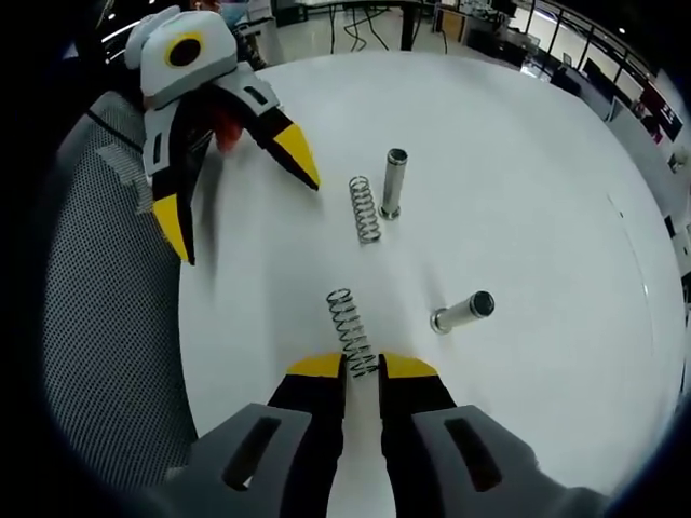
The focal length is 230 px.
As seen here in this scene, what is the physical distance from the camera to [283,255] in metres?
0.162

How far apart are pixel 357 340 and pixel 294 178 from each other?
146mm

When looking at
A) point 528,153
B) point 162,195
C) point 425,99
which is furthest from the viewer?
point 425,99

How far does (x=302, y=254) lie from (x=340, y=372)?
9.1cm

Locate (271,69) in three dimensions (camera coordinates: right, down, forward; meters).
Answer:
(-0.171, -0.389, 0.335)

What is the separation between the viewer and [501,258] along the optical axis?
0.152 meters

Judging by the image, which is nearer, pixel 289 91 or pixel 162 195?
pixel 162 195

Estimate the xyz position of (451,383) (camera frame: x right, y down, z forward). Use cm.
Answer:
(6.2, 8.1, 11.9)

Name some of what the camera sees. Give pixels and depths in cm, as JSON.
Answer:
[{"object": "spring", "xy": [348, 324], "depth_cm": 13.9}]

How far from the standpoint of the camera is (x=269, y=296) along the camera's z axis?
0.149m

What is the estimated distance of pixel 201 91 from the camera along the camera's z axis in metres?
0.112

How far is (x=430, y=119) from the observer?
227 mm

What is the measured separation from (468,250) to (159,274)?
268 mm

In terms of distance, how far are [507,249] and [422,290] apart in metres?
0.084

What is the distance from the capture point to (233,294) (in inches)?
5.94

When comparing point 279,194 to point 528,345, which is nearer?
point 528,345

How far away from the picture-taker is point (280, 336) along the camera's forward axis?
13.7 cm

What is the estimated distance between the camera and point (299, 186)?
0.615 ft
